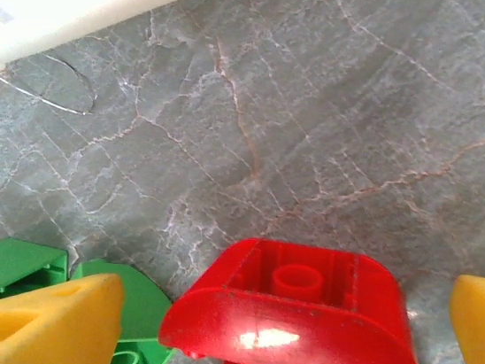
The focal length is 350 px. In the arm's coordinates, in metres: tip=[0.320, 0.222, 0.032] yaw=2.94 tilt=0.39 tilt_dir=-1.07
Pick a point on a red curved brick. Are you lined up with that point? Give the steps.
Red curved brick: at (292, 307)
Where the gripper would land: (288, 292)
Error right in the image ≈ 0.006 m
Error up in the image ≈ 0.009 m (measured parallel to the ground, though from here the point appears below the landing spot)
Image right, in the arm's axes = (cos(yaw), sin(yaw)) = (cos(2.94), sin(2.94)) = (-0.980, 0.200)
Image up, in the arm's axes = (-sin(yaw), cos(yaw)) = (-0.200, -0.980)
Move = error right × image right + error up × image up = 0.006 × (-0.980, 0.200) + 0.009 × (-0.200, -0.980) = (-0.008, -0.008) m
New position = tip + move = (0.320, 0.222) + (-0.008, -0.008) = (0.312, 0.214) m
Length of the move = √((-0.008)² + (-0.008)²) = 0.011 m
Lined up (within 0.02 m)? 0.011 < 0.02, so yes
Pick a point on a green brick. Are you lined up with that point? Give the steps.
Green brick: at (134, 325)
Where the gripper would land: (288, 292)
Error right in the image ≈ -0.046 m
Error up in the image ≈ -0.015 m
Image right, in the arm's axes = (cos(yaw), sin(yaw)) = (cos(2.94), sin(2.94)) = (-0.980, 0.200)
Image up, in the arm's axes = (-sin(yaw), cos(yaw)) = (-0.200, -0.980)
Move = error right × image right + error up × image up = -0.046 × (-0.980, 0.200) + (-0.015) × (-0.200, -0.980) = (0.048, 0.005) m
New position = tip + move = (0.320, 0.222) + (0.048, 0.005) = (0.368, 0.227) m
Length of the move = √(0.048² + 0.005²) = 0.048 m
Lined up (within 0.02 m)? 0.048 ≥ 0.02, so no
